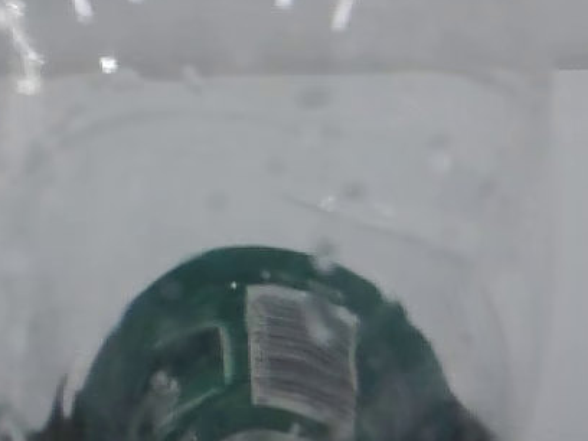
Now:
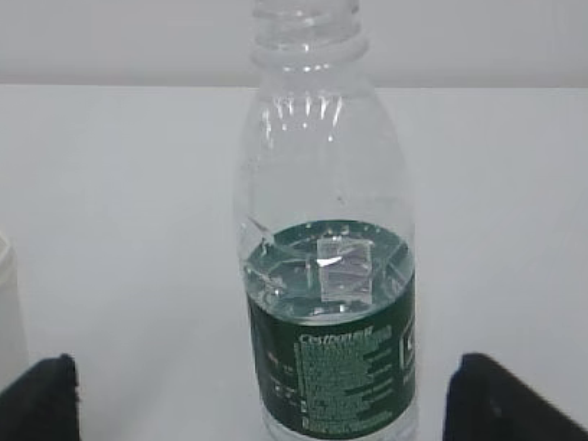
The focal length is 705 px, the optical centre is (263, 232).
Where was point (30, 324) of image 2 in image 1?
out of view
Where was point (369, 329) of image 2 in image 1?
out of view
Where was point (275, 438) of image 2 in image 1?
out of view
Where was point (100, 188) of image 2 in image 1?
out of view
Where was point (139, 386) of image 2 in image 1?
out of view
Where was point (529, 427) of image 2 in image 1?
on the gripper
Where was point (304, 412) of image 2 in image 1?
out of view
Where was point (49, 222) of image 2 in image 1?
out of view
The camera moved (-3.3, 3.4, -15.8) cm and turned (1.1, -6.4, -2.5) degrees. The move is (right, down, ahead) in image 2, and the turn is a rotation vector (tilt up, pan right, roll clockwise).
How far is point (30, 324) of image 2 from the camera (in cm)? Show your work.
In image 1: out of view, so can't triangulate
Depth by eye: about 35.2 cm
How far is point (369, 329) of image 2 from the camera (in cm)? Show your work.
In image 1: out of view, so can't triangulate
Depth by eye: about 22.2 cm
